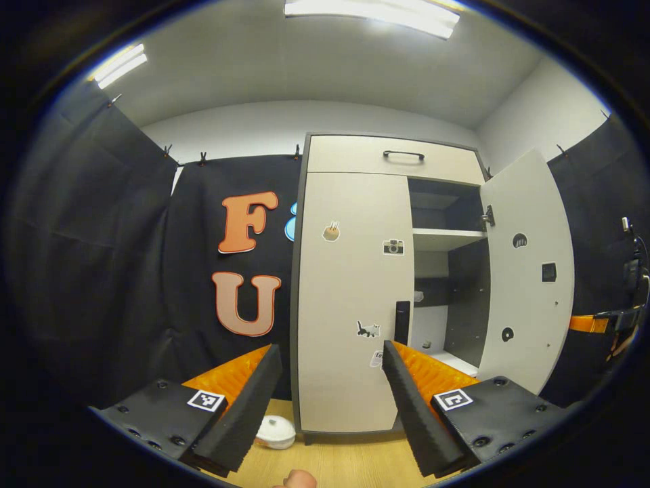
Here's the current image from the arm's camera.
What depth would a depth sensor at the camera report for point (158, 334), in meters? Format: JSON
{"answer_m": 0.722}
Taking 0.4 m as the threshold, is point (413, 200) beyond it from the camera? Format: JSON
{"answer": true}
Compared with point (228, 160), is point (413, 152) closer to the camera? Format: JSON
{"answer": true}
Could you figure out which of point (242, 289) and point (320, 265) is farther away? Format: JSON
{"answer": "point (242, 289)"}
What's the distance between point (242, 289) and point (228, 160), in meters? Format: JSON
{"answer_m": 0.807}
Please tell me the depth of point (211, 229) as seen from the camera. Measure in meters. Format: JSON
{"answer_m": 0.952}
